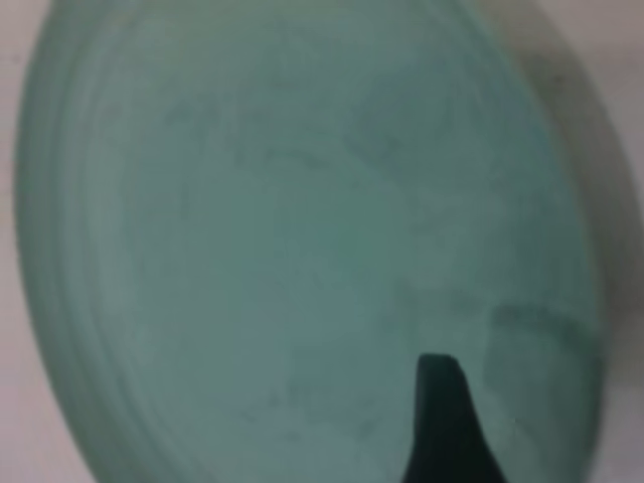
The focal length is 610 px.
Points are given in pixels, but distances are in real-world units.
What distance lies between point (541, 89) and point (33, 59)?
0.640ft

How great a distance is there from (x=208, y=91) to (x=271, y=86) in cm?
2.4

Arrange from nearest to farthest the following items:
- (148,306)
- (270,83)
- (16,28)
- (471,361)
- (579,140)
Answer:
1. (579,140)
2. (471,361)
3. (270,83)
4. (148,306)
5. (16,28)

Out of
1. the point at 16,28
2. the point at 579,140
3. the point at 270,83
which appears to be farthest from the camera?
the point at 16,28

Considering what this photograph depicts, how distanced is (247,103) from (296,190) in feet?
0.098

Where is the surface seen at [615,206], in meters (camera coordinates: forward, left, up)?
(0.126, -0.061, 0.008)

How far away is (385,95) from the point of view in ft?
0.496

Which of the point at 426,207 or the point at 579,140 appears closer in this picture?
the point at 579,140

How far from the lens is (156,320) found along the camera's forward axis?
0.697ft

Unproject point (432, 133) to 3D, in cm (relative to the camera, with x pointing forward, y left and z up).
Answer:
(14.6, -2.7, 2.7)

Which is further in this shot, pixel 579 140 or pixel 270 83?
pixel 270 83

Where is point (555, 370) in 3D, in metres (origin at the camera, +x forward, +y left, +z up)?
(0.139, -0.054, -0.028)

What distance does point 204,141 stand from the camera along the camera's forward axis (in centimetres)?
18.8

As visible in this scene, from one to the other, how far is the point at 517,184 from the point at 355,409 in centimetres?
7.6

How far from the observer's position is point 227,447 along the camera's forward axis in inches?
7.91

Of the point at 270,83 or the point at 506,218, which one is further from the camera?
the point at 270,83

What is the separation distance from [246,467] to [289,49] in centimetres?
12.9

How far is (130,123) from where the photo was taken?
0.207 m

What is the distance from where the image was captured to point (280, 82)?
6.64 inches

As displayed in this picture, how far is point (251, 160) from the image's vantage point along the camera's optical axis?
0.179 m

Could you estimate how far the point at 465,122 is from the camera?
0.141 meters

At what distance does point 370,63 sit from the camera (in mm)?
152

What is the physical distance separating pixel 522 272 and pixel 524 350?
0.061ft
